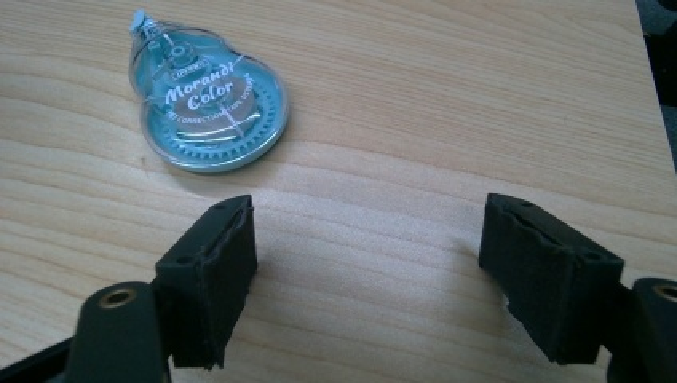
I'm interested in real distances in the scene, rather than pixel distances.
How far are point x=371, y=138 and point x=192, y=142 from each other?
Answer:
Roughly 2.6 inches
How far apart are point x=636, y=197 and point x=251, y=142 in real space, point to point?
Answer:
Roughly 5.4 inches
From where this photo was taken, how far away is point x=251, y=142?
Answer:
Roughly 4.8 inches
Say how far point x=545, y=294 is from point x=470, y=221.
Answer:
Roughly 2.0 inches
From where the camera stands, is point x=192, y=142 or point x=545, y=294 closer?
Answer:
Point x=545, y=294
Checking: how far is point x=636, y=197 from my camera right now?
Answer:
Roughly 4.8 inches
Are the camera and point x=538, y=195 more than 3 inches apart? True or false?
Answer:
True
